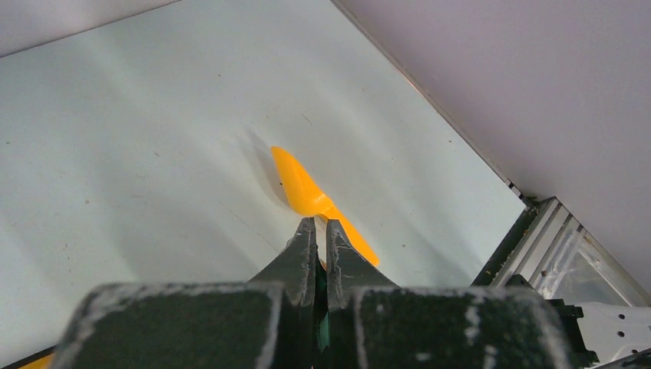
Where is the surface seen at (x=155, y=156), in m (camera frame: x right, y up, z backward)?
(-0.247, 0.040, -0.470)

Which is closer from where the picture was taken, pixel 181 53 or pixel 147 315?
pixel 147 315

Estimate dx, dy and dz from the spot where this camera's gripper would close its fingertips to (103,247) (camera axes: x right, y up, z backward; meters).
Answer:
(-0.278, -0.060, -0.258)

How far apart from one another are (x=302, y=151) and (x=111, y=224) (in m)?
0.285

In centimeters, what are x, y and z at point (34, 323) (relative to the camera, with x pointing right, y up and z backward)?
(-32.3, -15.2, -36.1)

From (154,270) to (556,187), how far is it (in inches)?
28.56

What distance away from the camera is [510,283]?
0.554 meters

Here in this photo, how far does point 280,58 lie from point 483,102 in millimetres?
411

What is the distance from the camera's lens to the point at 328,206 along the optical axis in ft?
1.555

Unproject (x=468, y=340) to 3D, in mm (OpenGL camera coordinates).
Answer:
(13, -15, -31)

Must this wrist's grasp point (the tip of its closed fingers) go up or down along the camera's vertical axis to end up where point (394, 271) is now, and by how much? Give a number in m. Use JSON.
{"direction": "down", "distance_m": 0.116}

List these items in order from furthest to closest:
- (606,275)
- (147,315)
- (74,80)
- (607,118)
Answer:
(606,275), (607,118), (74,80), (147,315)

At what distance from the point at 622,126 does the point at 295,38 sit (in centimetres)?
57.4

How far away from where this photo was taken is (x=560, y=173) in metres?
0.632

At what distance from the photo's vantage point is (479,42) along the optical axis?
0.607 meters

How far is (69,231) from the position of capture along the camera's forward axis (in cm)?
40.3

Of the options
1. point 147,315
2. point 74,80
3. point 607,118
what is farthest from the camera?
point 607,118

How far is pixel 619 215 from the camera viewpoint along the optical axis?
1.961ft

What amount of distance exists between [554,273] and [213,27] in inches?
30.01

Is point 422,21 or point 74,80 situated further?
point 422,21

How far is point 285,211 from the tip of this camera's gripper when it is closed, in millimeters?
352

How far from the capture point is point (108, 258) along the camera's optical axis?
405 millimetres

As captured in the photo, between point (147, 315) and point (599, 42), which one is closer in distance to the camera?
point (147, 315)

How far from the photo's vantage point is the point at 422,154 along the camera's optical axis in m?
0.617

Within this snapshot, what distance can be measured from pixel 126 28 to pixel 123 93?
0.416ft

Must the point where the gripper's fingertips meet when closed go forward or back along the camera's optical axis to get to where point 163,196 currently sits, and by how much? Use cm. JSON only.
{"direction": "forward", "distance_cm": 30.3}

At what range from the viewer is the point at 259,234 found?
1.546 ft
